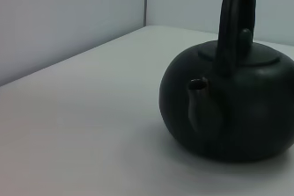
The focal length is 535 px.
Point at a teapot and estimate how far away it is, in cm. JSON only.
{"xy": [238, 99], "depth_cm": 42.1}
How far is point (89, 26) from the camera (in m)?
0.780
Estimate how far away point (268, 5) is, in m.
0.865
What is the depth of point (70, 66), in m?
0.700
